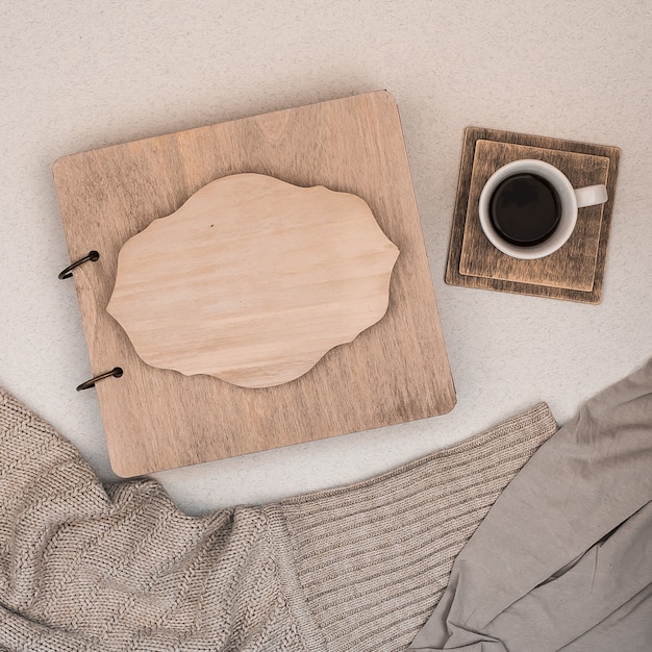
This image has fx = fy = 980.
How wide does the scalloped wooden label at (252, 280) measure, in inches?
8.4 inches
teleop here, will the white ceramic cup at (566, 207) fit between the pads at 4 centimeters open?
nope
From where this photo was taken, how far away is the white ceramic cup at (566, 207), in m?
0.713 meters
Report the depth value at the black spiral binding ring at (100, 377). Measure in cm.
72.1 centimeters
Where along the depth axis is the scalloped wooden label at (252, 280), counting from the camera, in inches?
27.8 inches
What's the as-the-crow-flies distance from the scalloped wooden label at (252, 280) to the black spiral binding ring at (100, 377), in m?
0.134 meters
